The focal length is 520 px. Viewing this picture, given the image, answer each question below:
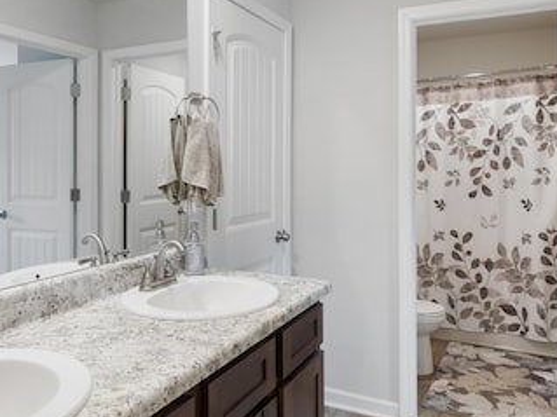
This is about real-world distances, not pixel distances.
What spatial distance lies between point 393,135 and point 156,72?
49.2 inches

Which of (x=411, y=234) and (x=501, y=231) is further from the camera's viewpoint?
(x=501, y=231)

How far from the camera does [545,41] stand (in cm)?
345

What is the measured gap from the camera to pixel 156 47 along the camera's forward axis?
180cm

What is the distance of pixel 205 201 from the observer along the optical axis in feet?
6.37

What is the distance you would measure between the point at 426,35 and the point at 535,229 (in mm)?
1511

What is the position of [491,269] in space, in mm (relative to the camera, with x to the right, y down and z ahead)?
(1430, 395, 3620)

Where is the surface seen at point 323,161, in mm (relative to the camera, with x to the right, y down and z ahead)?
(236, -255, 2736)

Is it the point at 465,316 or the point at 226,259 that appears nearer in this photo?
the point at 226,259

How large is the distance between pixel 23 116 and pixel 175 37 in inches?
27.4

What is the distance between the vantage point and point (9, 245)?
137cm

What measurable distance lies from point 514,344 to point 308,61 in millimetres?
2350

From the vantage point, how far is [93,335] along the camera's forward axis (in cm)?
126

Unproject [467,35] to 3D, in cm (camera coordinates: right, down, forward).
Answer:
(134, -124, 364)

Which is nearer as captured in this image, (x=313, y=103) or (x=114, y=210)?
(x=114, y=210)

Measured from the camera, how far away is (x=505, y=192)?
354 centimetres

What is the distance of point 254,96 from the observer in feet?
7.81

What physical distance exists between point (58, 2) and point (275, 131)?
1344mm

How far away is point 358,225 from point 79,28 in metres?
1.67

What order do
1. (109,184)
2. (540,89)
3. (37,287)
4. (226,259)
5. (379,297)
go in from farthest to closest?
(540,89) > (379,297) > (226,259) > (109,184) > (37,287)

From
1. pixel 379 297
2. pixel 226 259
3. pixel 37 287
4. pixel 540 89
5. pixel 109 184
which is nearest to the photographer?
pixel 37 287

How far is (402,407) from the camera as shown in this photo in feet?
8.69

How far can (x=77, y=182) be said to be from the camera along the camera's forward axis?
5.19 ft
